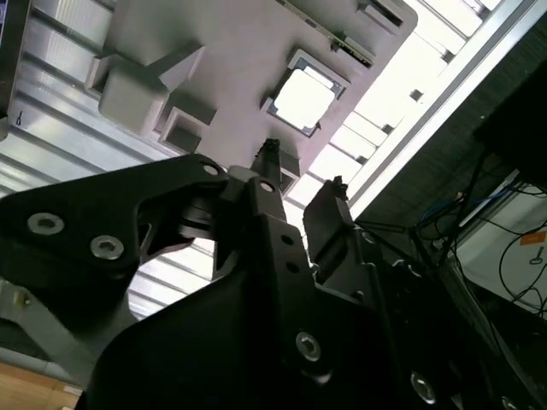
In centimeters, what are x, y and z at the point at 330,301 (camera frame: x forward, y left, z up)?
(8.2, -1.4, -2.4)

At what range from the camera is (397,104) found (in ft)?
1.051

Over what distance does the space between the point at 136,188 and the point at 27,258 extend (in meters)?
0.032

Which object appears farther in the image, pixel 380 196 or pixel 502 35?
pixel 380 196

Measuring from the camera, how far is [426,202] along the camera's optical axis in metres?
1.370

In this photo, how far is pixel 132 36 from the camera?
0.288 metres

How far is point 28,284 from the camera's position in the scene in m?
0.061

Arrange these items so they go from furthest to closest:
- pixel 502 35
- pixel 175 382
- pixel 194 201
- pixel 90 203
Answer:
pixel 502 35
pixel 194 201
pixel 90 203
pixel 175 382

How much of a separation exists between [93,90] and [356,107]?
9.11 inches

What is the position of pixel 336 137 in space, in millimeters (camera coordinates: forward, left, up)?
(340, -64, 66)

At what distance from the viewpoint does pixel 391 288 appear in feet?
0.317

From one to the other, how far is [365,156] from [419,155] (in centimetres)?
102.3

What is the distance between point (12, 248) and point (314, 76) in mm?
272

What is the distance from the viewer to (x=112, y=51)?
291 mm

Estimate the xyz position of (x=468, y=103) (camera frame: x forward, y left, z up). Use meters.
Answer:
(1.147, -0.672, 0.341)

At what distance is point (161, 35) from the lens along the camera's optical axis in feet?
0.941

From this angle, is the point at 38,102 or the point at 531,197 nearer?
the point at 38,102

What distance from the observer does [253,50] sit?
0.291 meters

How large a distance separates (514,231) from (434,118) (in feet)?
3.992

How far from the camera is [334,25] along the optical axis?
27.9 cm

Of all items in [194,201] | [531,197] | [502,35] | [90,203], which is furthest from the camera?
[531,197]

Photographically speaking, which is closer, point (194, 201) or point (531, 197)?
point (194, 201)

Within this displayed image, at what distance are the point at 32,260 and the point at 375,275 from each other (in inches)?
3.31
